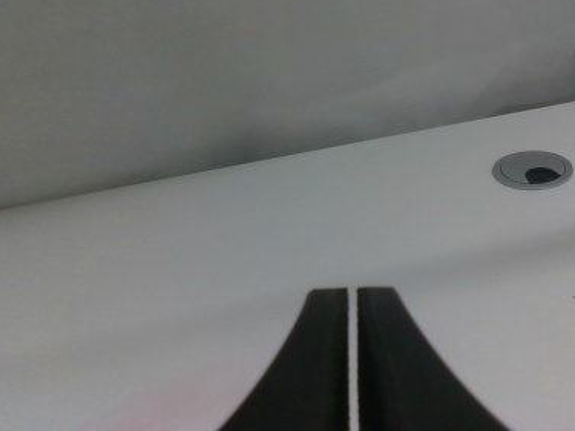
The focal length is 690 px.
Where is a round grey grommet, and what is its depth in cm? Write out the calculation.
Location: (529, 169)
Opposite edges: (492, 170), (572, 170)
Apparent size = 572 - 492 = 80 px
Physical size ~ 5.7 cm
Distance = focal length * physical size / apparent size = 690 * 5.7 / 80 = 49.2 cm
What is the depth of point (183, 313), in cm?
42.7
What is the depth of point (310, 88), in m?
0.60
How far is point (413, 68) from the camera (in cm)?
61.8
